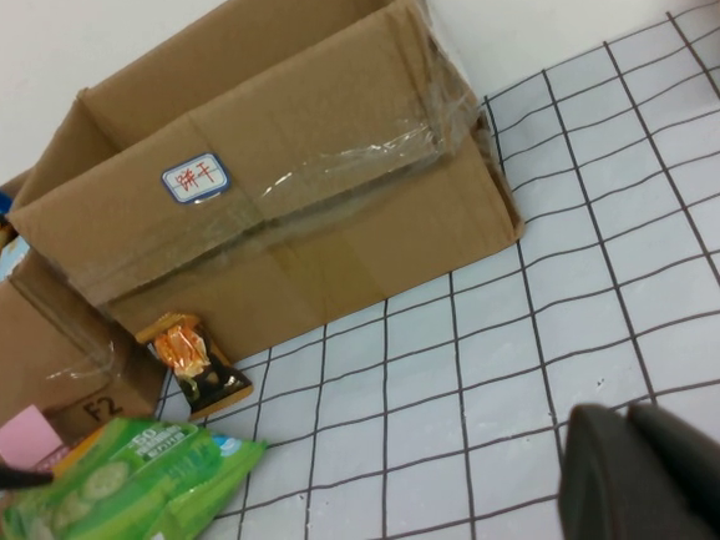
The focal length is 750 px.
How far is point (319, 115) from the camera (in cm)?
41.5
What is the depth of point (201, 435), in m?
0.455
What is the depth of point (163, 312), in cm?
52.5
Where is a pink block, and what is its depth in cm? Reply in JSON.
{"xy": [26, 439], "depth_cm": 53.2}
